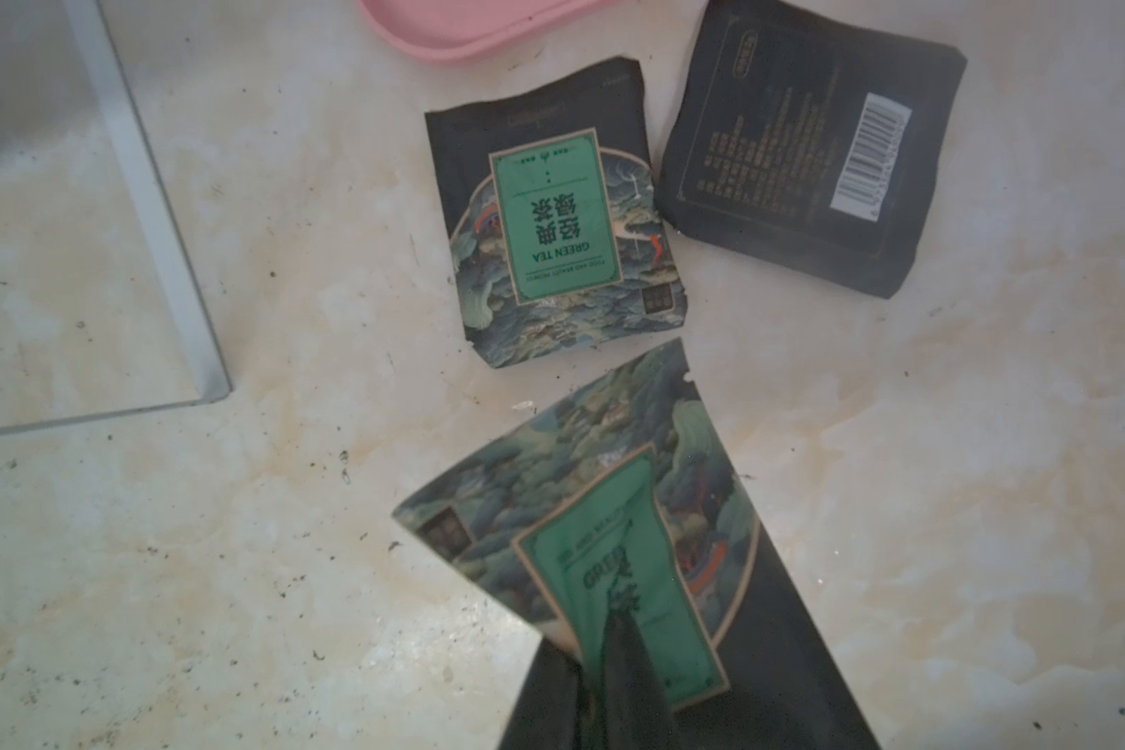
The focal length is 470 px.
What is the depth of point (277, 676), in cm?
18.1
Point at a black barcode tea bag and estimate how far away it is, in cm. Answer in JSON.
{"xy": [797, 176], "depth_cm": 15.4}
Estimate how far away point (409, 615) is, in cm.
17.5
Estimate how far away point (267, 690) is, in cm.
18.2
